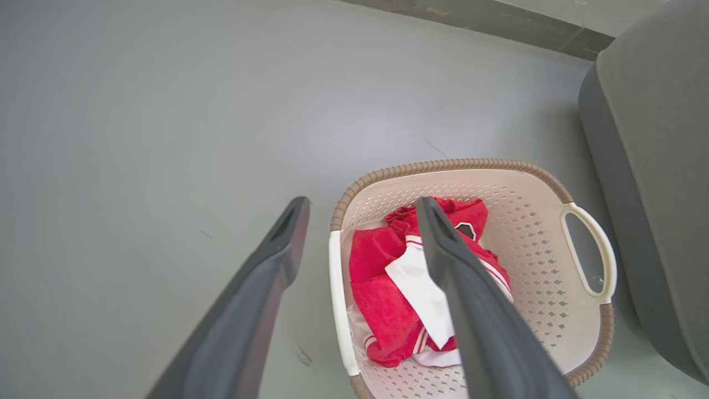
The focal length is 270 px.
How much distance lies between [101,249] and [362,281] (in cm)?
31.2

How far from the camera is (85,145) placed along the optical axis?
1.138 ft

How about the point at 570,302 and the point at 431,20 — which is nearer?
the point at 570,302

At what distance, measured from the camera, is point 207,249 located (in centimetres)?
33.9

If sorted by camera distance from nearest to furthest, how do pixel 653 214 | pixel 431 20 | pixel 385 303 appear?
pixel 385 303
pixel 653 214
pixel 431 20

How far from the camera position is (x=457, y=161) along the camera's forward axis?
0.301m

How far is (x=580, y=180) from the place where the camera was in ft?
1.695

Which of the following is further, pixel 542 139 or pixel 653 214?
pixel 542 139

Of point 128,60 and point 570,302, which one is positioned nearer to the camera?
point 570,302

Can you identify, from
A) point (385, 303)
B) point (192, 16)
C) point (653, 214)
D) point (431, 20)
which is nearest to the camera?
point (385, 303)

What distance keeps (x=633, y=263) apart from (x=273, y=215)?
20.73 inches

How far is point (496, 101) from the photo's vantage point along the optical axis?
549mm

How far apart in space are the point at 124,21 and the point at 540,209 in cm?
67.9

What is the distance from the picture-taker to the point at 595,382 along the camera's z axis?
1.272ft

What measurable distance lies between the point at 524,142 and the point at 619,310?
0.326 metres

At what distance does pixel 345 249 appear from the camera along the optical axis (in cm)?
33.0

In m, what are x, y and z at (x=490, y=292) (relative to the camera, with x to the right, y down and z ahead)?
(0.032, 0.024, 0.062)

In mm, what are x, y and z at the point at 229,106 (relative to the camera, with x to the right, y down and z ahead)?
(-189, -129, 414)

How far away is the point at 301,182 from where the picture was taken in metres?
0.397

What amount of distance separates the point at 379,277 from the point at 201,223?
0.771 feet

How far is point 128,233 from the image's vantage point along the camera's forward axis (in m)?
0.326

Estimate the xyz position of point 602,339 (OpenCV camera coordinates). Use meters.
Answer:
(0.240, 0.143, 0.246)

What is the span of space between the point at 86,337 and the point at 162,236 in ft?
0.424
